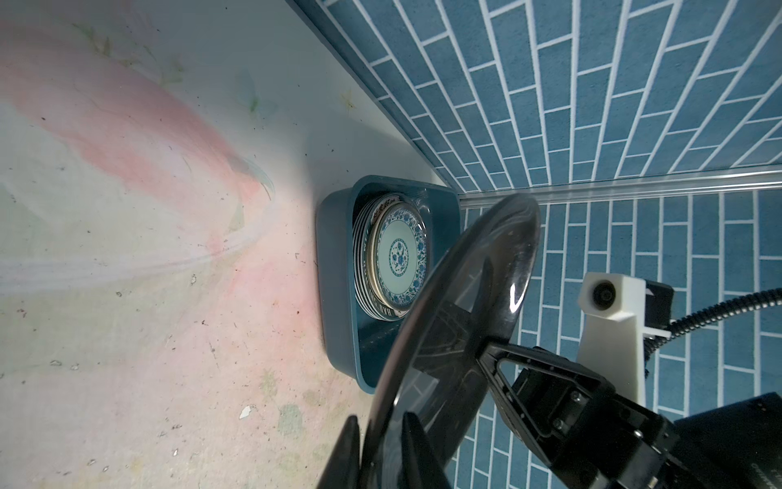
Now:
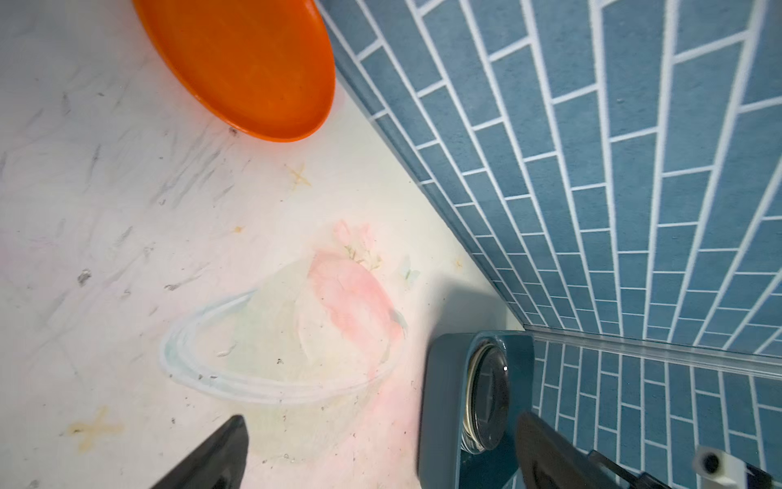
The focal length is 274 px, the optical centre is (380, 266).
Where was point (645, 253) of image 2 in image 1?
[570, 39]
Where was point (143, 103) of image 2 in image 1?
out of view
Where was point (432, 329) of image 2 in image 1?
[319, 188]
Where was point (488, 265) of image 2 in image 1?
[399, 114]
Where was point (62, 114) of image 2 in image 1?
out of view
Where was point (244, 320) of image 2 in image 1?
out of view
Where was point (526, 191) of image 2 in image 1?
out of view
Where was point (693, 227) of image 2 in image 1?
out of view
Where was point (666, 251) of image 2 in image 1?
[593, 27]
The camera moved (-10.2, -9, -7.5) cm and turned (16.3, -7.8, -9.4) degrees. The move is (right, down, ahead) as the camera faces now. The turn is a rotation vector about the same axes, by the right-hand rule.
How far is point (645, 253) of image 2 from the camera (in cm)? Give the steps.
In image 1: (570, 39)
Lens distortion: small, but non-square pixels can throw off triangulation
Depth by eye ≈ 40.7 cm
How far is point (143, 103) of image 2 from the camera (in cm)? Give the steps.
In image 1: out of view, so can't triangulate
Depth by eye ≈ 17.7 cm
